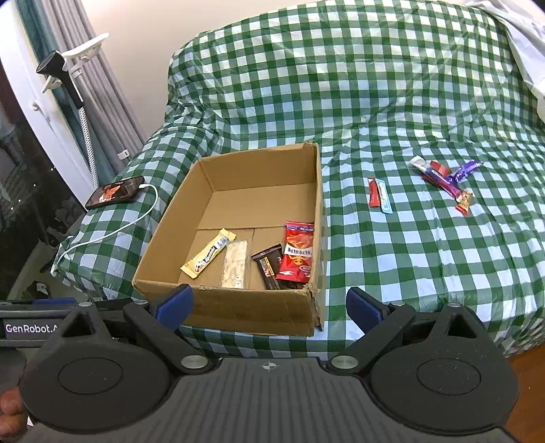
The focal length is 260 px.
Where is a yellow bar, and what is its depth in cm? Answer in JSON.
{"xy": [208, 252], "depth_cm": 47.1}
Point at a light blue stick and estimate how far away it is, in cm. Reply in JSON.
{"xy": [385, 197], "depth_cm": 51.2}
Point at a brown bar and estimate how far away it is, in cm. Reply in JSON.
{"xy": [269, 269], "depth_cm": 41.5}
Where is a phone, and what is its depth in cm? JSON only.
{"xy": [116, 193], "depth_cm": 49.3}
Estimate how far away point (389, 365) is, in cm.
5.1
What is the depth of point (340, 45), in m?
0.591
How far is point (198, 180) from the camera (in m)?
0.569
